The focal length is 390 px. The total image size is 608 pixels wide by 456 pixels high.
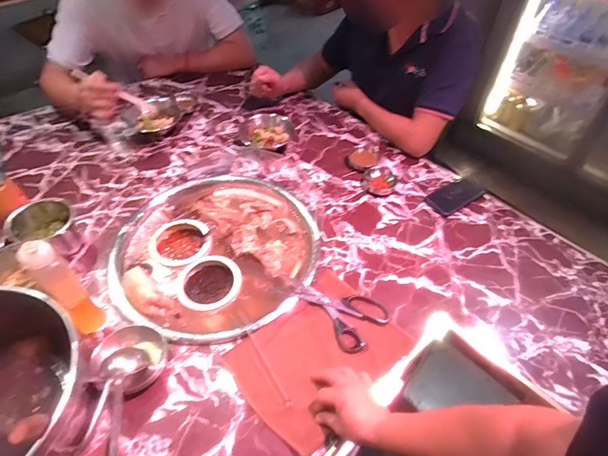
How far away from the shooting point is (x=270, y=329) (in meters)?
0.740

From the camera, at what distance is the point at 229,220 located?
0.938 metres

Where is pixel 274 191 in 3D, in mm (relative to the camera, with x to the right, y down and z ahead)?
(-71, -92, 983)

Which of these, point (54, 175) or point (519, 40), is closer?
point (54, 175)

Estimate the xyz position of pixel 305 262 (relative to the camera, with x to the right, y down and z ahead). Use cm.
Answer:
(0.5, 7.7, 85.7)

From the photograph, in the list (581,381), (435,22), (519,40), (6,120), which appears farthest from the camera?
(519,40)

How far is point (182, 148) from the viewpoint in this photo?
3.643 ft

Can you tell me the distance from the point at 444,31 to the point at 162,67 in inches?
37.99

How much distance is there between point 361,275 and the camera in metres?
0.834

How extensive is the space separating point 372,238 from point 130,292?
0.521 m

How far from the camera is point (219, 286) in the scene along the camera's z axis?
84.1cm

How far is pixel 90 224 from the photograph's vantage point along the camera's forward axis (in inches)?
36.87

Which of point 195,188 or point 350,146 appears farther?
point 350,146

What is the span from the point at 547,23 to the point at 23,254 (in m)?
2.404

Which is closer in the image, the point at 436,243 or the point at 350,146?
the point at 436,243

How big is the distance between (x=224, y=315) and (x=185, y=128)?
63.4 cm

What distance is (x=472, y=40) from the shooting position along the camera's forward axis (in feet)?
3.202

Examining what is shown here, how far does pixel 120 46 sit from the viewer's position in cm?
132.9

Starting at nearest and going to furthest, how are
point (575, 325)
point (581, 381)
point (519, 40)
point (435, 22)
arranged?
point (581, 381) → point (575, 325) → point (435, 22) → point (519, 40)

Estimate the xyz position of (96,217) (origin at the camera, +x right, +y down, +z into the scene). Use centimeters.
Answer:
(-48.3, -2.4, 95.1)

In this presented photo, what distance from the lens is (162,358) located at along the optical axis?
0.718 meters

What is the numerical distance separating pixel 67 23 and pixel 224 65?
0.474 meters

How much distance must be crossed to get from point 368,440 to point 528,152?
2.418 metres
